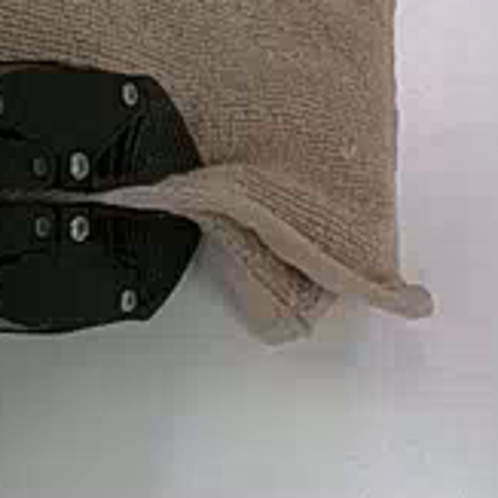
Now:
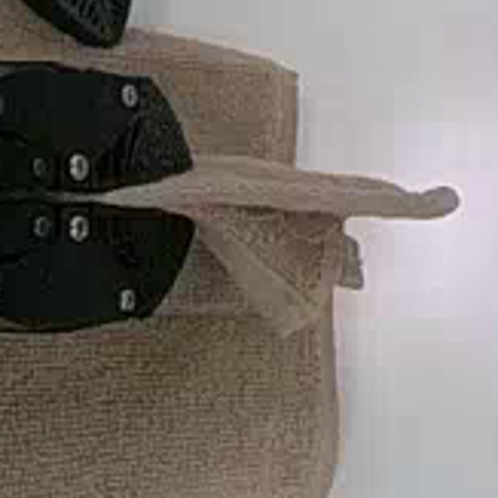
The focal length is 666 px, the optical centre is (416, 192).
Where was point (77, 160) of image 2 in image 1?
on the gripper
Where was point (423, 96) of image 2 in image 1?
out of view
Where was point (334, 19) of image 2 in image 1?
out of view
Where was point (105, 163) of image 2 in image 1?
on the gripper
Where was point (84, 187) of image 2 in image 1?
on the gripper
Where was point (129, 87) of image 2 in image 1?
on the gripper
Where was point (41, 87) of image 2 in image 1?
on the gripper
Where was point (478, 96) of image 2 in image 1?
out of view
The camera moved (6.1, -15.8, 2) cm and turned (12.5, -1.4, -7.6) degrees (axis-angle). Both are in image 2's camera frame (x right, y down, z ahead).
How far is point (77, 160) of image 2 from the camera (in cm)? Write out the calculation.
Same point in image 1: it moves with the camera, so can't triangulate
Depth ≈ 17.7 cm
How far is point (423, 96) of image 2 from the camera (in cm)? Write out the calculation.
Same point in image 1: out of view, so can't triangulate
Depth ≈ 41.3 cm
